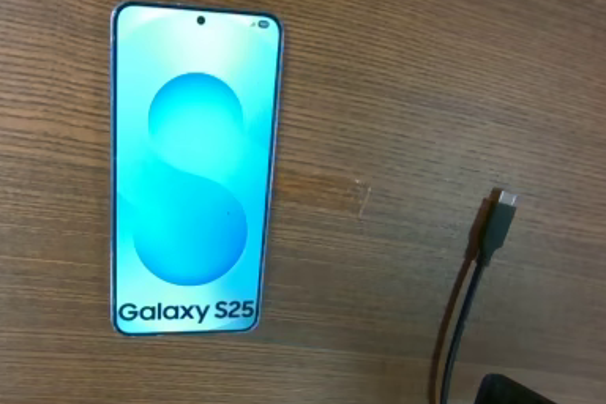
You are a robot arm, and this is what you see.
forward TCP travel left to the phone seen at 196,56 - 144 millimeters
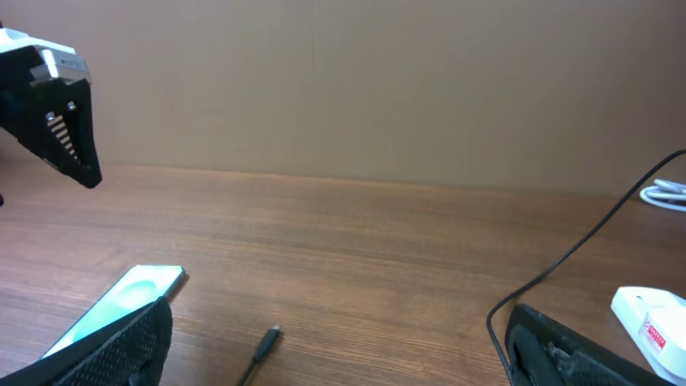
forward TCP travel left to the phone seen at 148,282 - 233 millimeters
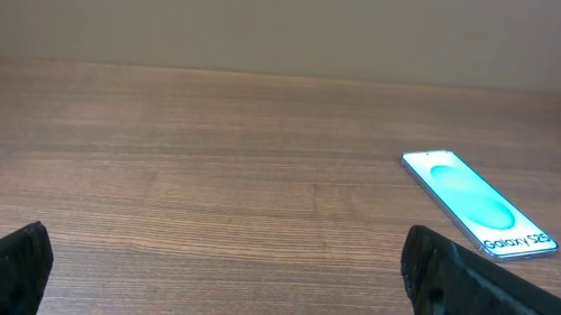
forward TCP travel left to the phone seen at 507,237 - 169 millimeters
